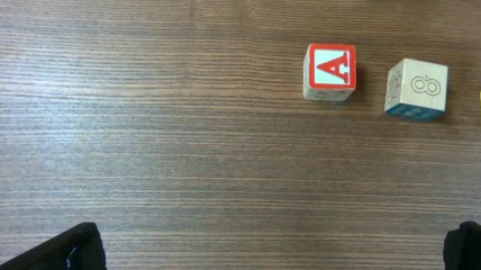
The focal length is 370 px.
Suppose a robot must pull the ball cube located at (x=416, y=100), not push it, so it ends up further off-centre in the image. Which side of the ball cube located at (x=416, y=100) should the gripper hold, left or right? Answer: Right.
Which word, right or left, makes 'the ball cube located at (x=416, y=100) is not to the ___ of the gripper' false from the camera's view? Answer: Right.
